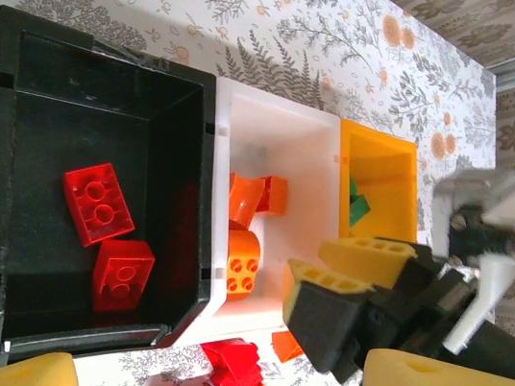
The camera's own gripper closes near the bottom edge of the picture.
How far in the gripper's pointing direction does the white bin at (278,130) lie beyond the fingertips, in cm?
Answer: 24.0 centimetres.
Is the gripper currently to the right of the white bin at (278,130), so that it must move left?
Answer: Nope.
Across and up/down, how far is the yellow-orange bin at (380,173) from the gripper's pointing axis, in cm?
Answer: Right: 16.9 centimetres, down: 4.2 centimetres.
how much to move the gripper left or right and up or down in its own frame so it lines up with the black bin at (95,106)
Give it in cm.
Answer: Left: 8.6 centimetres, up: 3.7 centimetres.
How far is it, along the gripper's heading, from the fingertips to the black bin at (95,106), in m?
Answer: 0.204 metres.
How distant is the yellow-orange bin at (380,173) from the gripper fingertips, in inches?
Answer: 13.8 inches.
